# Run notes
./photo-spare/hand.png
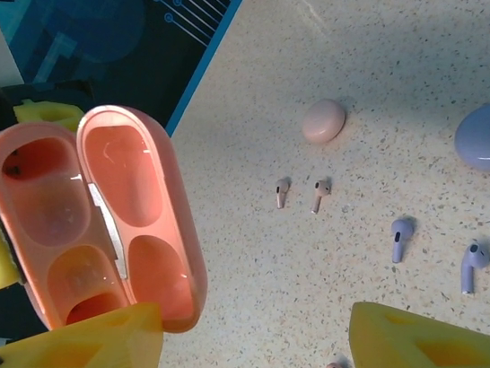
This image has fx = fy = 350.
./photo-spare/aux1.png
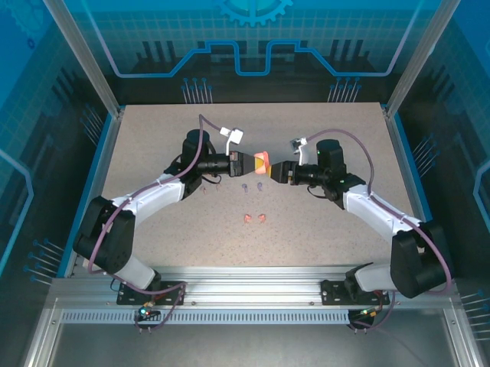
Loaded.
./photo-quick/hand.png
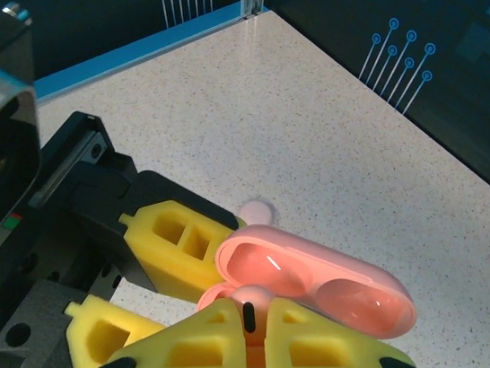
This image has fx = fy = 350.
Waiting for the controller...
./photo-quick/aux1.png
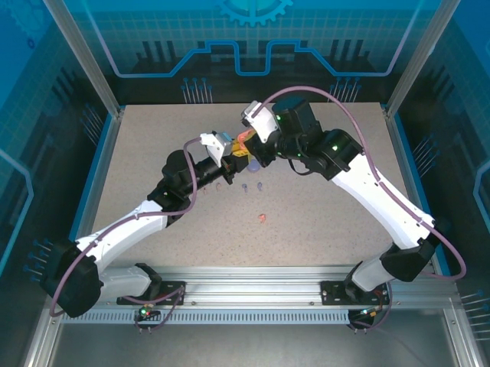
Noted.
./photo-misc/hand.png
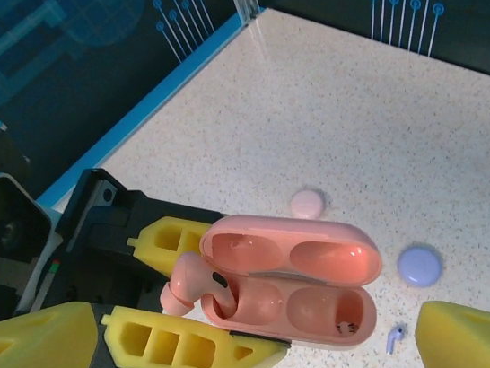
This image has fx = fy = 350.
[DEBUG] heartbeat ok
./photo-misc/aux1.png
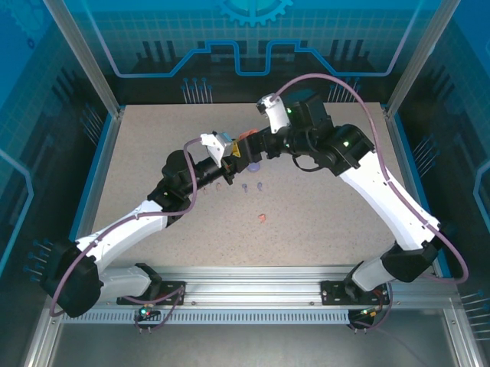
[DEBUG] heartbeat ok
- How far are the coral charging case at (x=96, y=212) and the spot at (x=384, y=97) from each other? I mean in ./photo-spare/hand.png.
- roughly 31.1 centimeters
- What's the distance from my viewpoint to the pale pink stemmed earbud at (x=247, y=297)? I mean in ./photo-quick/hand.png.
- 9.2 centimeters or so.
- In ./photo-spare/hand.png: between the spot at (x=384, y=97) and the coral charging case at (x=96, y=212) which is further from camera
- The spot at (x=384, y=97), I'd say.
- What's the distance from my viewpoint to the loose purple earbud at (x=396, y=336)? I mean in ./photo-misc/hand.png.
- Close to 39.6 centimeters.
